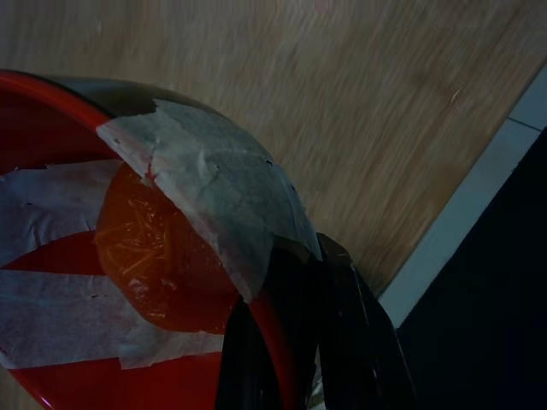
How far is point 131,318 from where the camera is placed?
14.2 centimetres

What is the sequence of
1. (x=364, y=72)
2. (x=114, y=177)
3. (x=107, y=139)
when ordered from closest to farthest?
(x=107, y=139)
(x=114, y=177)
(x=364, y=72)

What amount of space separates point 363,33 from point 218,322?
178mm

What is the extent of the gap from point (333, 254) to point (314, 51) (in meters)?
0.172

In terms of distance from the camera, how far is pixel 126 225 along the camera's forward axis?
0.120 meters

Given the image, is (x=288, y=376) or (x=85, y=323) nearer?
(x=288, y=376)

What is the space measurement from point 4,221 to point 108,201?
4.1 centimetres

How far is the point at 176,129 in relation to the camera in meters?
0.064

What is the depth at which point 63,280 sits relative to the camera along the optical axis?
0.456 feet

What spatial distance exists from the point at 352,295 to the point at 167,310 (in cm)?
7.7

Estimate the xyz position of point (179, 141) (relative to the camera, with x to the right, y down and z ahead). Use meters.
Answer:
(-0.017, -0.012, 0.062)

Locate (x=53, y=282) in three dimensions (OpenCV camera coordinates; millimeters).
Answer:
(-90, 31, 137)

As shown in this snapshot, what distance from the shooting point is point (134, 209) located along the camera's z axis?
12.0 centimetres

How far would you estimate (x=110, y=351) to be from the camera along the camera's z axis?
14.2 centimetres

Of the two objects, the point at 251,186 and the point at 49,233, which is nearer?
the point at 251,186

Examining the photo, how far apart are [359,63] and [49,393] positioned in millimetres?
221

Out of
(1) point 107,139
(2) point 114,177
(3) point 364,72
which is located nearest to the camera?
(1) point 107,139

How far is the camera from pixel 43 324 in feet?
0.441

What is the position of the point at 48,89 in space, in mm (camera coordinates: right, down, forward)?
(-40, -21, 60)

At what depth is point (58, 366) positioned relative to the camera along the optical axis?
13.4 centimetres

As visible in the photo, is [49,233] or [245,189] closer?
[245,189]

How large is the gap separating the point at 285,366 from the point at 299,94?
187 mm

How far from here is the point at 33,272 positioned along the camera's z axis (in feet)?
0.438
